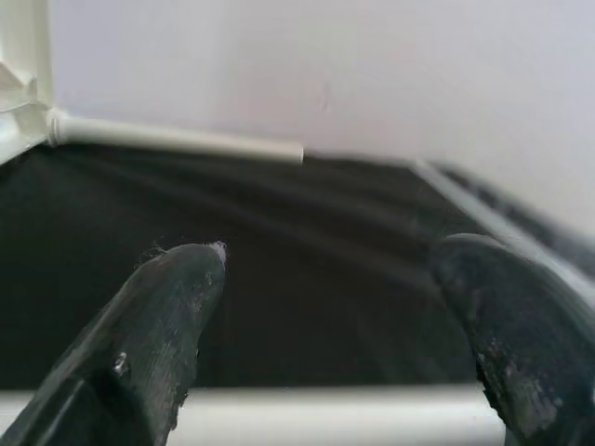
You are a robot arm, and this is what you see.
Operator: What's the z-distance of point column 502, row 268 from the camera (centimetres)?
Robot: 7.6 centimetres.
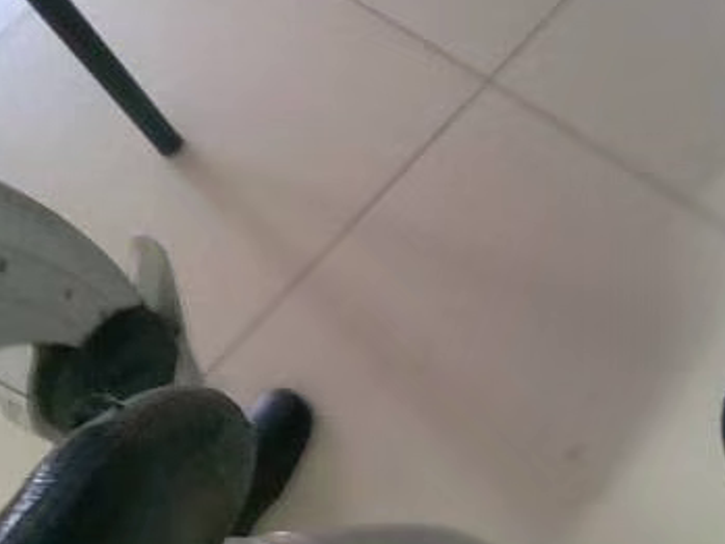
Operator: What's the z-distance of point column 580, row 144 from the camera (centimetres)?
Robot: 81.7 centimetres.
